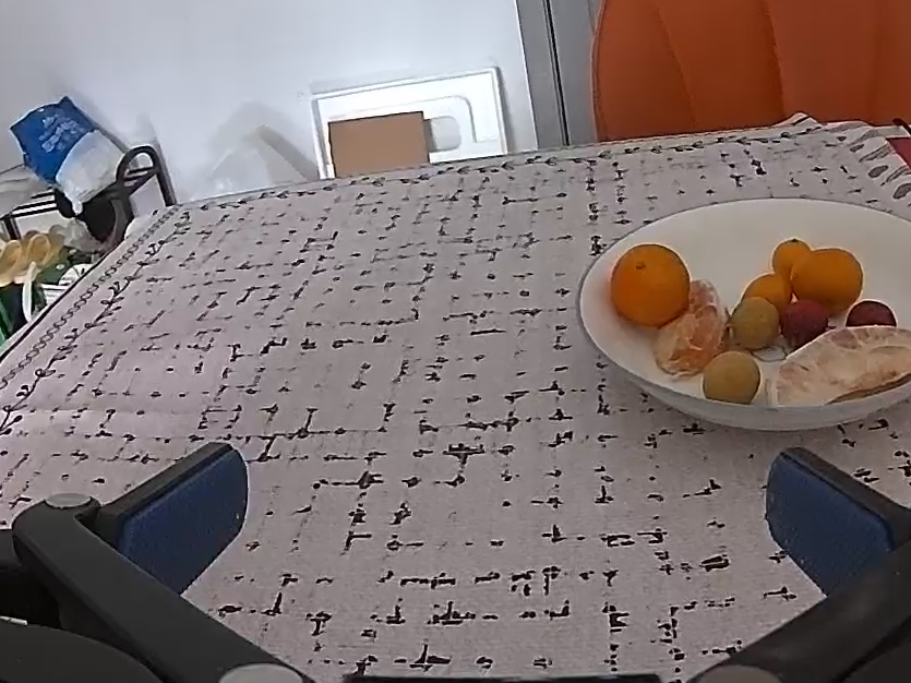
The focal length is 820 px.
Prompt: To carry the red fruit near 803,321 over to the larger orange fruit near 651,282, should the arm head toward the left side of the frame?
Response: yes

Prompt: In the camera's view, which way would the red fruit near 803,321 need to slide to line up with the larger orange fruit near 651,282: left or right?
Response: left

